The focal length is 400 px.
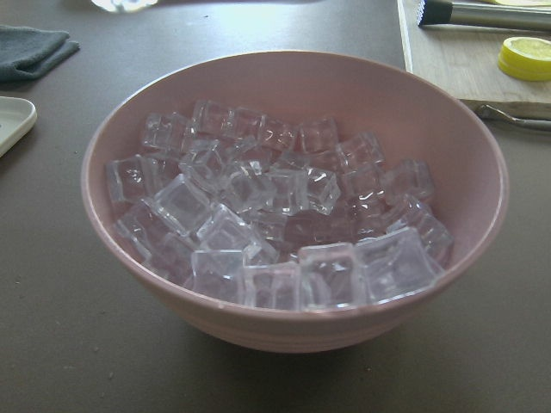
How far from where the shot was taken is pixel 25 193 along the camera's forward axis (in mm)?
313

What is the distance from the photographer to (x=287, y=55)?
267 mm

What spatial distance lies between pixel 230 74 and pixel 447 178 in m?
0.150

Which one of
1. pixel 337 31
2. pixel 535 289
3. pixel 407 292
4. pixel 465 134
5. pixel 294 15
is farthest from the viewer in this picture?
pixel 294 15

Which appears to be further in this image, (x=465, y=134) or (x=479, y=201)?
(x=465, y=134)

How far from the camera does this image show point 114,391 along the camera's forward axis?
8.18 inches

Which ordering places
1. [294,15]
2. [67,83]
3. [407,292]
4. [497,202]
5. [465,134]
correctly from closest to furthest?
1. [407,292]
2. [497,202]
3. [465,134]
4. [67,83]
5. [294,15]

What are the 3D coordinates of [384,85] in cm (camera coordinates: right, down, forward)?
(6.9, -7.9, 25.5)

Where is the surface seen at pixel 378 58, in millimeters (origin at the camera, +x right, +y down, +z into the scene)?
(121, -178, 474)

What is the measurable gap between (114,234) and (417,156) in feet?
0.593

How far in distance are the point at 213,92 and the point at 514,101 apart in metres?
0.287

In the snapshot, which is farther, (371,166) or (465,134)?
(371,166)

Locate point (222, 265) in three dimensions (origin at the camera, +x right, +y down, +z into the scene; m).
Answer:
(-0.022, 0.024, 0.167)

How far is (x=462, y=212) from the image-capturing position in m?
0.205

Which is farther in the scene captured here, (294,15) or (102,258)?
(294,15)

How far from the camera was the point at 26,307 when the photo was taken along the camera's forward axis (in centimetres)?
24.2

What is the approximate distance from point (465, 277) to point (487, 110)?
19.6 centimetres

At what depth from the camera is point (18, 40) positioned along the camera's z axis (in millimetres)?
494

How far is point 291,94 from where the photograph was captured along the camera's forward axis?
10.91 inches

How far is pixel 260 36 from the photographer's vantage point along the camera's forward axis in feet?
1.701

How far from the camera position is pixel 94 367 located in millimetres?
217

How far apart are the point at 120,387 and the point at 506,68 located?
1.456 ft

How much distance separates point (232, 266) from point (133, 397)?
10.0cm
